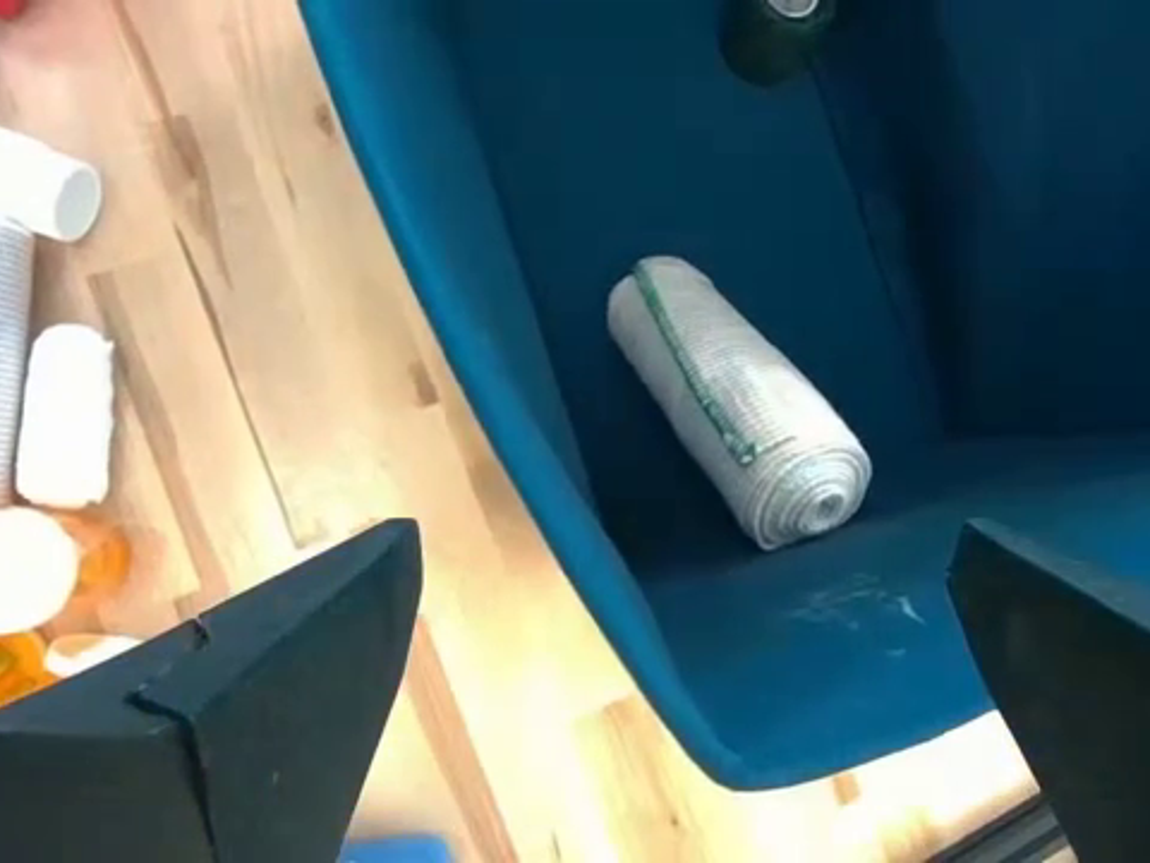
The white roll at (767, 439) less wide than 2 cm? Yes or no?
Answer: no
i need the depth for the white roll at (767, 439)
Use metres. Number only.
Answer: 0.289
